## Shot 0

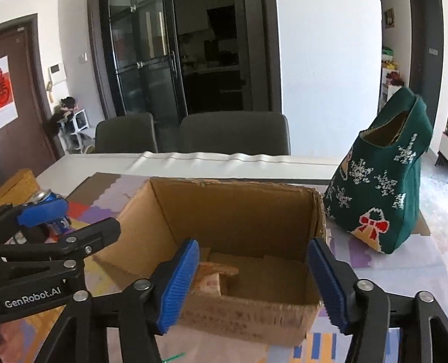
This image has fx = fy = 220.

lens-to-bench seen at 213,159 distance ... 665 mm
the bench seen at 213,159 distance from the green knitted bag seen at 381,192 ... 482 mm
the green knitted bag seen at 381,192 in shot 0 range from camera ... 262 mm
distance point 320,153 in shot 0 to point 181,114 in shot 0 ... 1056 mm
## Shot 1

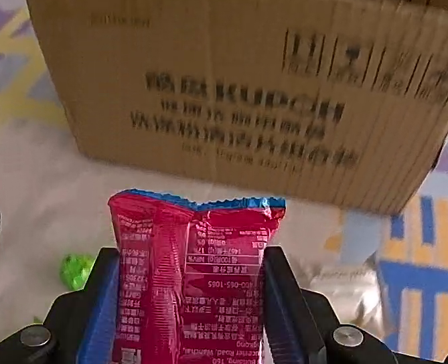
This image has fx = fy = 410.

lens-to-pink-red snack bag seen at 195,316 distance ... 108 mm
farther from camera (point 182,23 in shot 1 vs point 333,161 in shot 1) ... point 333,161 in shot 1
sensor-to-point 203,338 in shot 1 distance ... 106 mm
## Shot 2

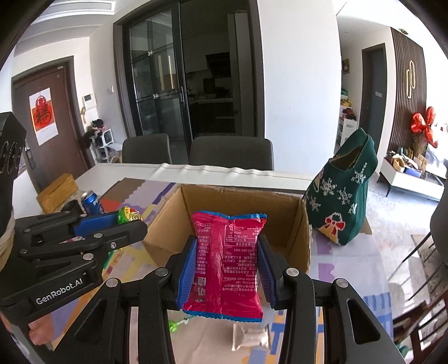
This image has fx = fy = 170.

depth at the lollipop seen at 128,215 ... 136 mm
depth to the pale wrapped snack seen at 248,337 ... 196 mm
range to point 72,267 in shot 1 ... 213 mm
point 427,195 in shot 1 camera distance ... 268 mm
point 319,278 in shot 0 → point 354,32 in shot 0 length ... 1329 mm
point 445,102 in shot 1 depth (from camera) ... 171 mm
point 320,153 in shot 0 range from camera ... 1357 mm
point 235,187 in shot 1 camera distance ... 269 mm
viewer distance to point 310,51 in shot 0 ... 1022 mm
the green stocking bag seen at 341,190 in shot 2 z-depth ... 303 mm
